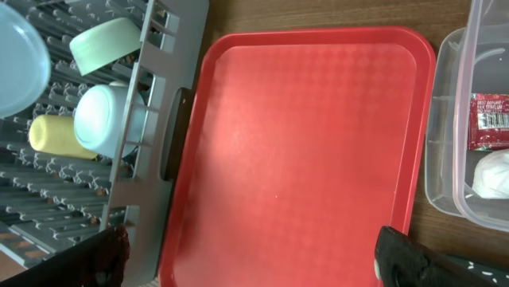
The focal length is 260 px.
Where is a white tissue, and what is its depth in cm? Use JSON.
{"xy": [490, 186], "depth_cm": 21.7}
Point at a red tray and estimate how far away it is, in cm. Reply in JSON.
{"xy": [297, 176], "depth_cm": 32.1}
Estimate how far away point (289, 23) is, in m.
0.36
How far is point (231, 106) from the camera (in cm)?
37.6
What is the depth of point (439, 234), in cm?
25.4
